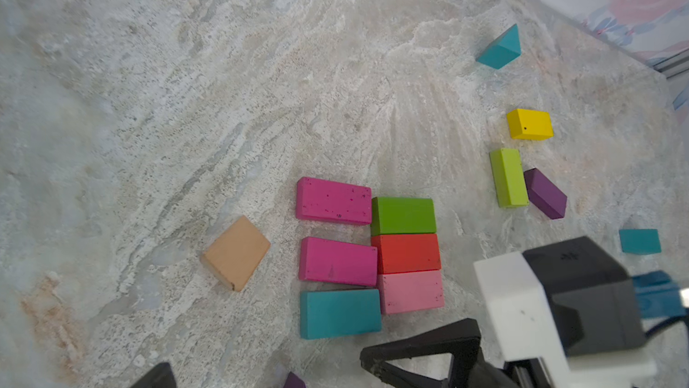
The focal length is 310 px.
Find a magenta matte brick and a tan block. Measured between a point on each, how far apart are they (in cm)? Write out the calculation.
Magenta matte brick: pixel (336, 202), depth ≈ 24.0 cm
Tan block: pixel (234, 254), depth ≈ 18.8 cm
Gap across the image ≈ 7.0 cm
Depth gap = 24.0 - 18.8 = 5.2 cm
Straight-line distance = √(gap across the image² + depth gap²) = √(7.0² + 5.2²) = 8.7 cm
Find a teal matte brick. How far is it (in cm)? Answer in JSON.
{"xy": [336, 312], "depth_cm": 22.3}
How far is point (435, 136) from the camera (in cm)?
31.8
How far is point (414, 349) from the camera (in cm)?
20.2
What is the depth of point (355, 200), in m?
0.247
